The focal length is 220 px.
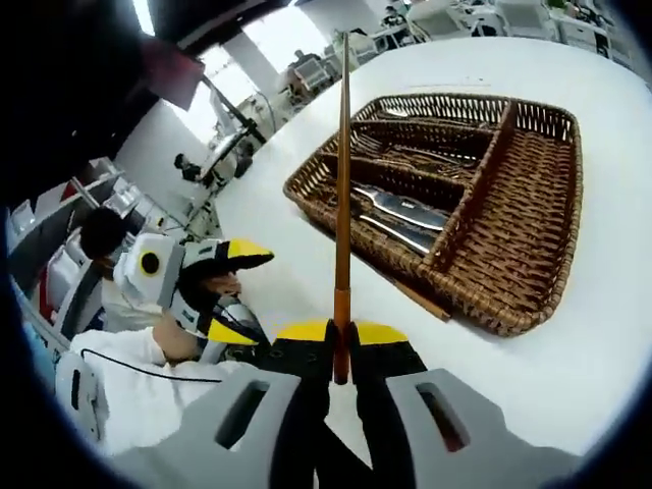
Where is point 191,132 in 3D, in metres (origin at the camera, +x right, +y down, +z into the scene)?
(-2.562, -1.635, 2.845)

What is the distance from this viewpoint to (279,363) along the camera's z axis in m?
0.069

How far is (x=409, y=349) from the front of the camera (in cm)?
7.5

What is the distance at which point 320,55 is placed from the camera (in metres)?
3.521

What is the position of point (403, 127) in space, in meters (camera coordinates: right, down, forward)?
(0.089, -0.136, 0.264)

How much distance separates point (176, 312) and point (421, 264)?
22.5cm

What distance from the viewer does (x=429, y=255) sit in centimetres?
13.9

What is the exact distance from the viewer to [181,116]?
2.636m

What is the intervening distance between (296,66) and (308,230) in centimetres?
433.0

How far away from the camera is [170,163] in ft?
9.120

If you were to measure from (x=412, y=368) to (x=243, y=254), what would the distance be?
165 mm

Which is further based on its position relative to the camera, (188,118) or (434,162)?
(188,118)

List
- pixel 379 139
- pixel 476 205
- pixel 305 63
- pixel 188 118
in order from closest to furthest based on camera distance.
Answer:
pixel 476 205, pixel 379 139, pixel 188 118, pixel 305 63

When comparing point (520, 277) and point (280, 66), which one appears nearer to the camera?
point (520, 277)

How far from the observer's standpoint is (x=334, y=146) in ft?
1.125

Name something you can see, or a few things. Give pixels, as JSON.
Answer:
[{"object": "brown wicker divided tray", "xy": [529, 225]}, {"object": "long brown wooden-handled utensil", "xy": [343, 183]}]

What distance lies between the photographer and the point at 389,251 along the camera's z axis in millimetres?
156

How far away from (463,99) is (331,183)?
241 millimetres
